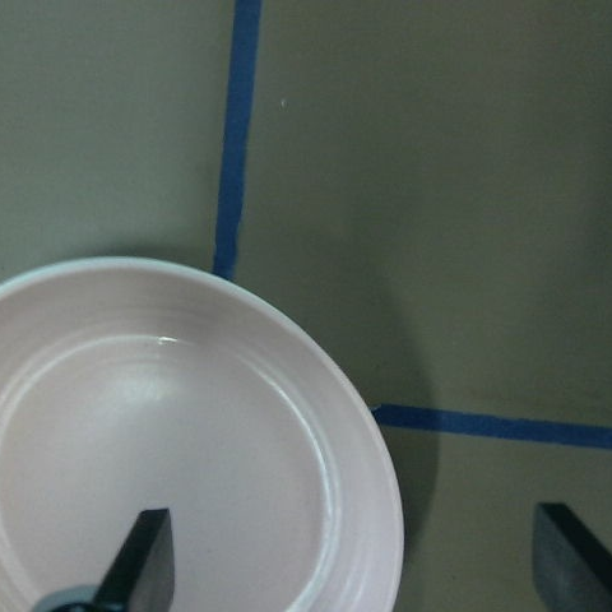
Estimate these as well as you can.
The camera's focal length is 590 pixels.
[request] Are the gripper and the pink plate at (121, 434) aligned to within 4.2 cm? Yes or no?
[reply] No
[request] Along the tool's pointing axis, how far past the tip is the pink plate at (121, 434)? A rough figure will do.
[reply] 9 cm
